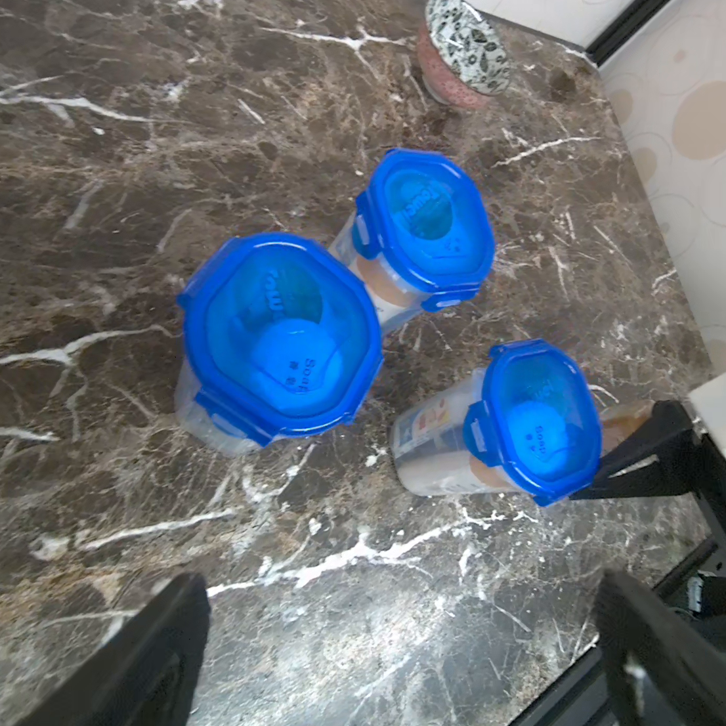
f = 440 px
the lid @ <282, 331> left-right relation to gripper = left
the lid @ <282, 331> along-axis offset from fingertips = 107 mm
hand-cam up/down offset from the gripper axis to the lid @ <282, 331> = 10 mm up
